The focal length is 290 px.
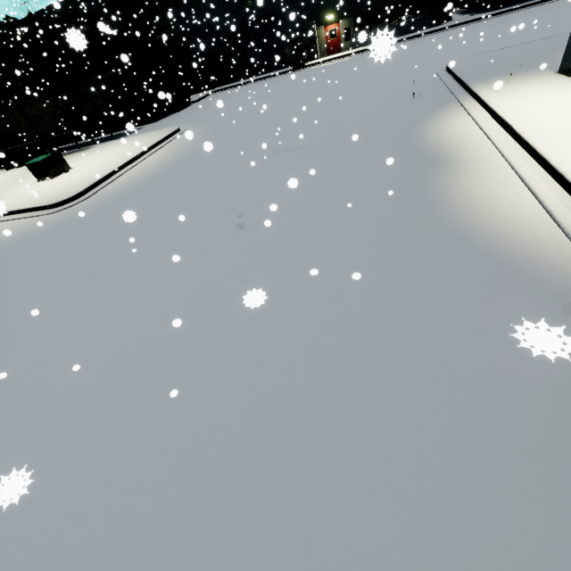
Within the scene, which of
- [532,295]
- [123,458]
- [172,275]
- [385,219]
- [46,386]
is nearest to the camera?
[123,458]

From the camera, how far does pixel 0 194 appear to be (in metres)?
16.4

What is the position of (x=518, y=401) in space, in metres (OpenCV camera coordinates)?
(2.32, 1.16, 2.84)

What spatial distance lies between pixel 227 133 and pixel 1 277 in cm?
1162

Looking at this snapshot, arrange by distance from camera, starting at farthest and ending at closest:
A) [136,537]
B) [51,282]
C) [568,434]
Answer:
[51,282], [136,537], [568,434]

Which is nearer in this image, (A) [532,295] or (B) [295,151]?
(A) [532,295]

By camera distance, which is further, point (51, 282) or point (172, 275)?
point (51, 282)

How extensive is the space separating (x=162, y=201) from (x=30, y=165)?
12195 mm

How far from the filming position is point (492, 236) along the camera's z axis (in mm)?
4645

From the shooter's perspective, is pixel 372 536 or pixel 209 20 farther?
pixel 209 20

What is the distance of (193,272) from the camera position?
19.7 feet

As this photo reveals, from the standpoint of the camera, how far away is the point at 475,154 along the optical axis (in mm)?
6848

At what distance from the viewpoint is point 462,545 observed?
2229 millimetres

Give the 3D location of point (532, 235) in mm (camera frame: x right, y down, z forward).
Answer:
(3871, -791, 4480)

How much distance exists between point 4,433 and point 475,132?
38.6 ft

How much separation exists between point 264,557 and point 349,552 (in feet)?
2.38

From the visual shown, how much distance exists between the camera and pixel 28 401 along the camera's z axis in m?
4.45

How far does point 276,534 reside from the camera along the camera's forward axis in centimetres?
255

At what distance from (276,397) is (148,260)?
16.6 ft

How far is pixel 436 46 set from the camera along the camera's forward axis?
63.4 ft

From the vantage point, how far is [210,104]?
994 inches

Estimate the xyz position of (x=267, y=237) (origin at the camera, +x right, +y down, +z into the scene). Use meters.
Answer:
(-0.40, -1.06, 6.32)

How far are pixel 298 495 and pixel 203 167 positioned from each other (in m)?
11.6
